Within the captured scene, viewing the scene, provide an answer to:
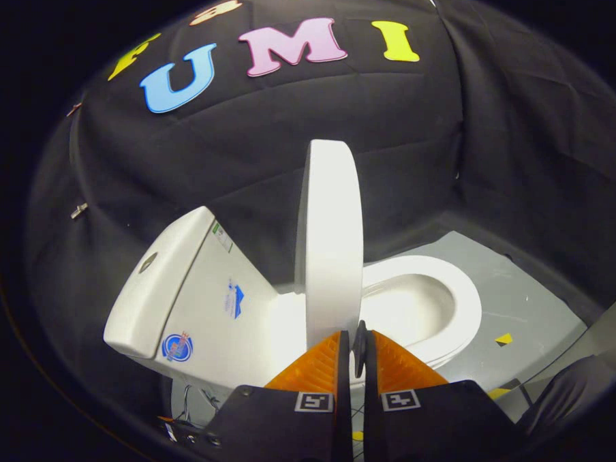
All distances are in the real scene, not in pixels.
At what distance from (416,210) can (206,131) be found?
3.596ft

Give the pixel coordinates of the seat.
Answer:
[449, 297]

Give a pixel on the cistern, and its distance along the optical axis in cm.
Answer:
(184,290), 28.3 cm

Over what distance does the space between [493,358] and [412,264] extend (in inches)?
22.62

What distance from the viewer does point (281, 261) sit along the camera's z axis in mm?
1132

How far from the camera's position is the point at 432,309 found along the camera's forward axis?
50.8 centimetres

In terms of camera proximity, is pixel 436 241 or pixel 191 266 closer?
pixel 191 266

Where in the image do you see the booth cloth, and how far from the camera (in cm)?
(525, 146), 51.6 cm

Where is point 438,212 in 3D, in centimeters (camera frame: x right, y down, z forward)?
(74.3, -13.3, 110.3)

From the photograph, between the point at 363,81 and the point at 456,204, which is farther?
the point at 456,204

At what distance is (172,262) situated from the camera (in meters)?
0.284

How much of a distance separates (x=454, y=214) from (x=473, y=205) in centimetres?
15.0

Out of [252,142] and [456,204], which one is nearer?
[252,142]

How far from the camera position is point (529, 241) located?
28.37 inches

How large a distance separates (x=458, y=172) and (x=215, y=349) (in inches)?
52.86

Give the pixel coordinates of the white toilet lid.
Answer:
(328, 242)

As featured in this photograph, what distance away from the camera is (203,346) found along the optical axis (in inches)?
9.95

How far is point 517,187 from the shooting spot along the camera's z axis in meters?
0.678

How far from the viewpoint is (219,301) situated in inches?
13.85

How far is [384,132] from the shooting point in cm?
77.7

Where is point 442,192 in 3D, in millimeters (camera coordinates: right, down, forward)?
(716, -252, 1013)
